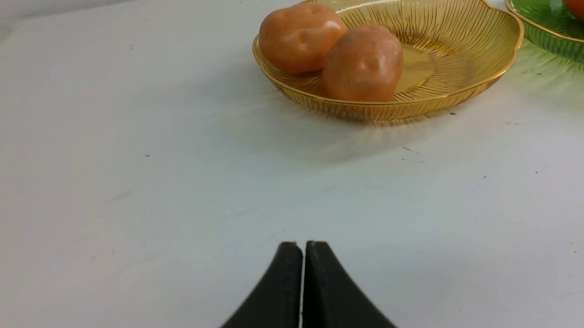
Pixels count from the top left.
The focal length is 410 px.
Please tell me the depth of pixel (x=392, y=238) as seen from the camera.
27.1 centimeters

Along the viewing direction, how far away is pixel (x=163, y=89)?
45.3 centimeters

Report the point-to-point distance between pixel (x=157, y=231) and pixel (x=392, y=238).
16.6 centimeters

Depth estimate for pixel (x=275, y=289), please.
8.7 centimeters

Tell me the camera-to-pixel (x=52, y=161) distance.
37.7 centimeters

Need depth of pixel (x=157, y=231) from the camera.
29.9 centimeters

